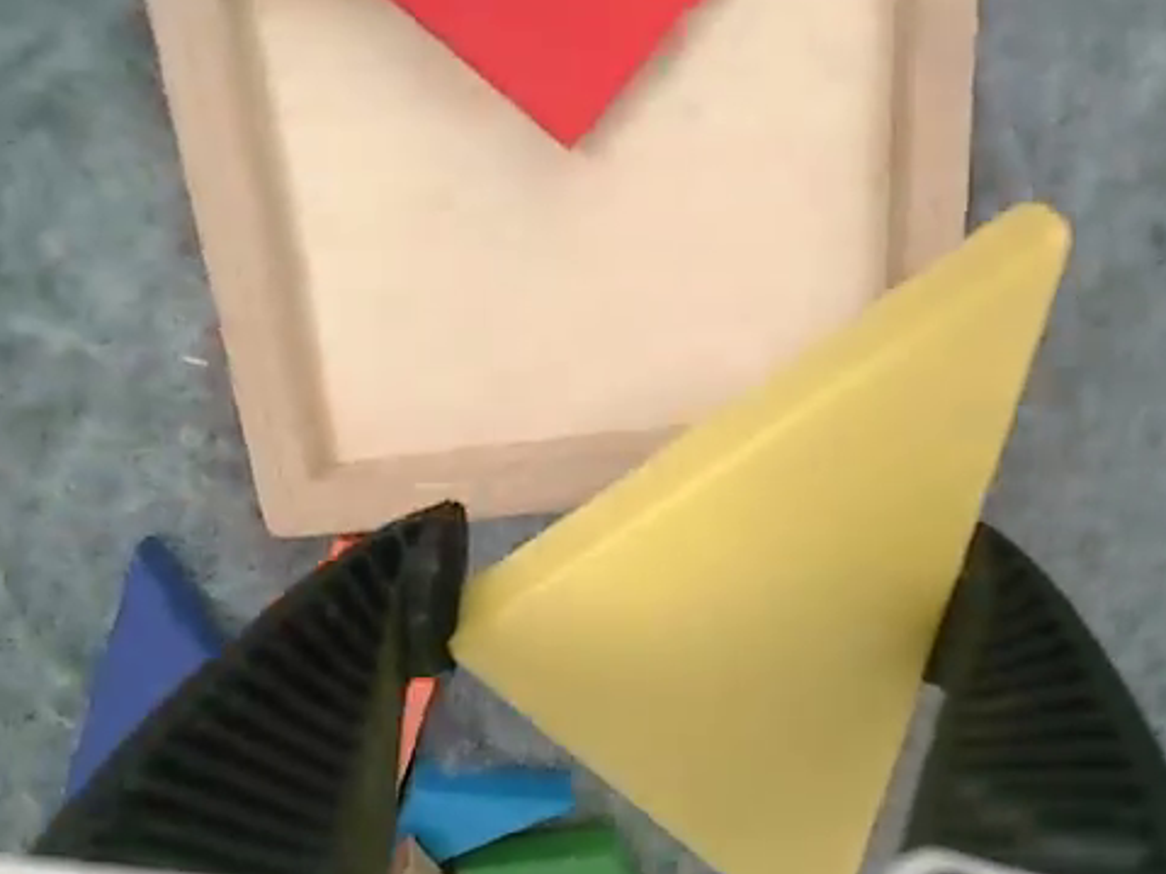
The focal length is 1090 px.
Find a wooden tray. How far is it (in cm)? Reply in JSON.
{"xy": [477, 311], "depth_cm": 18.7}
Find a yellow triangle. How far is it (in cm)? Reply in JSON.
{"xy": [720, 627], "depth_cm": 11.5}
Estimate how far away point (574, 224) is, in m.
0.18
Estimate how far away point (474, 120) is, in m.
0.17
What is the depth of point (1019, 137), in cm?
18.8
